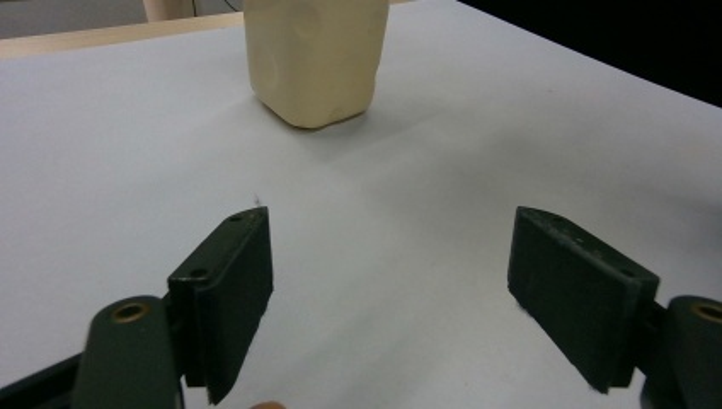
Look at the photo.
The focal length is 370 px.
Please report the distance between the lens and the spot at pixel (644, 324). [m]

About 0.068 meters.

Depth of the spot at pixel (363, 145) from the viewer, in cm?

About 28.9 centimeters.

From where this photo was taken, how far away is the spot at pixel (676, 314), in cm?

About 6.3 centimeters.

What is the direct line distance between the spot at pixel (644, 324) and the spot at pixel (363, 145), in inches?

About 9.3 inches.

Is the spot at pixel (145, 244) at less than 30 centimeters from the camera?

Yes.

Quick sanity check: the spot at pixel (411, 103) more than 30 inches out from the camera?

No.

